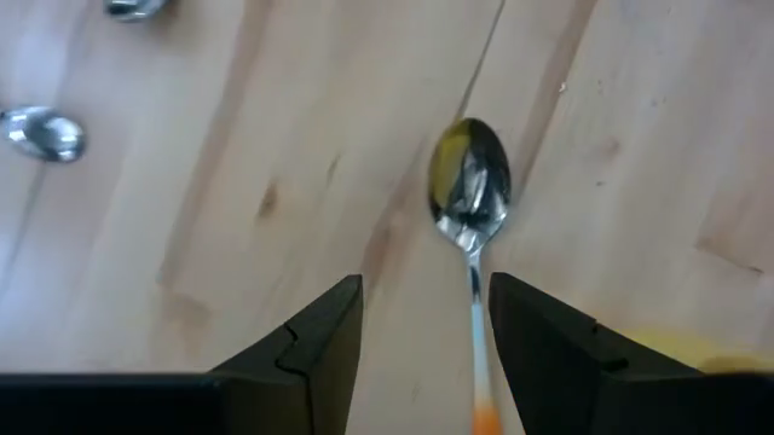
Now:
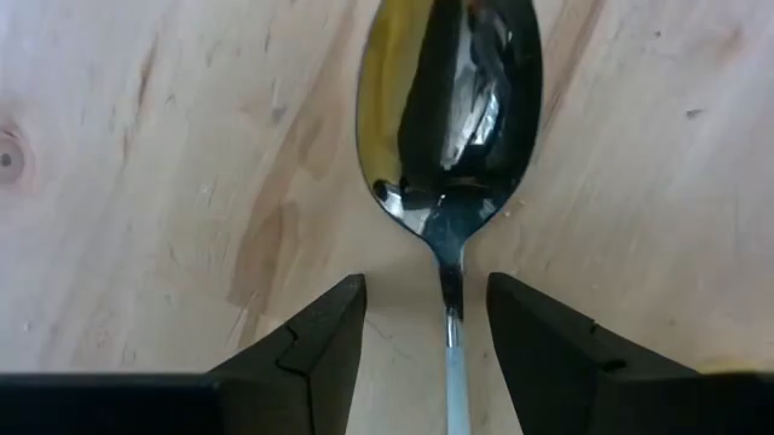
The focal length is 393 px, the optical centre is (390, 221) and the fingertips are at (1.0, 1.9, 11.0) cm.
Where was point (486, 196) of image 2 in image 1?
[491, 221]
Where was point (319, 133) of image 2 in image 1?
[408, 193]
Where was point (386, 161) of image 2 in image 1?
[443, 202]
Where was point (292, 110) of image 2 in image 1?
[396, 182]
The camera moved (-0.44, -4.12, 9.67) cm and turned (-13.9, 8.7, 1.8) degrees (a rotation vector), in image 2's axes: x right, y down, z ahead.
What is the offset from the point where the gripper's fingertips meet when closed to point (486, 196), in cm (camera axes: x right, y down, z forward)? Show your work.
Same point in image 1: (491, 221)
Lens distortion: small
Corrected for the turn = (491, 221) rotated by (13.9, -8.7, -1.8) degrees = (430, 123)
Parallax in y = 123 − 196 = -73 px
Pixels from centre = 123 − 221 = -98 px
Depth = (focal length × move down − pixels from centre × move ahead) ÷ parallax = (393 × (-4.12) − (-98) × 9.67) ÷ (-73) = (-1619.16 − (-947.66)) ÷ (-73) = -671.5 ÷ (-73) = 9.2 cm
Right of the camera = (x − centre x) × depth ÷ focal length = (486 − 390) × 9.2 ÷ 393 = 2.2 cm
Down from the camera = (y − centre y) × depth ÷ focal length = (196 − 221) × 9.2 ÷ 393 = -0.6 cm
From the fingertips = (right, down, depth) − fingertips = (2.2, -0.6, 9.2) − (1.0, 1.9, 11.0) = (1.2, -2.5, -1.8) cm
Between the fingers? no
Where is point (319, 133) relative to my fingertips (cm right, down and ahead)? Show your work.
Same point in image 1: (408, 193)
Lens distortion: small
Corrected for the turn = (408, 193) rotated by (13.9, -8.7, -1.8) degrees = (345, 93)
Parallax in y = 93 − 133 = -40 px
Pixels from centre = 93 − 221 = -128 px
Depth = (focal length × move down − pixels from centre × move ahead) ÷ parallax = (393 × (-4.12) − (-128) × 9.67) ÷ (-40) = (-1619.16 − (-1237.76)) ÷ (-40) = -381.4 ÷ (-40) = 9.5 cm
Right of the camera = (x − centre x) × depth ÷ focal length = (319 − 390) × 9.5 ÷ 393 = -1.7 cm
Down from the camera = (y − centre y) × depth ÷ focal length = (133 − 221) × 9.5 ÷ 393 = -2.1 cm
From the fingertips = (right, down, depth) − fingertips = (-1.7, -2.1, 9.5) − (1.0, 1.9, 11.0) = (-2.7, -4.0, -1.5) cm
Between the fingers? no
